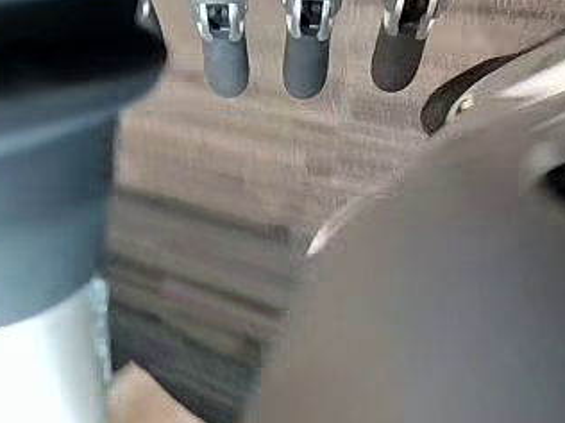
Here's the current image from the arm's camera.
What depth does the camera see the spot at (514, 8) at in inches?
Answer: approx. 21.4 in
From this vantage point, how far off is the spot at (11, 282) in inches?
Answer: approx. 2.5 in
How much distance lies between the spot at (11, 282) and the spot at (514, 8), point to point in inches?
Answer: approx. 23.1 in
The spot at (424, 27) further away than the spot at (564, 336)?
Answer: yes
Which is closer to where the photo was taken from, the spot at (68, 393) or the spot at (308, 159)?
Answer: the spot at (68, 393)
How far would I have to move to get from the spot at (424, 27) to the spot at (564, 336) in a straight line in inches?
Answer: approx. 3.4 in
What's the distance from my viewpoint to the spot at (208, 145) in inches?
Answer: approx. 28.8 in
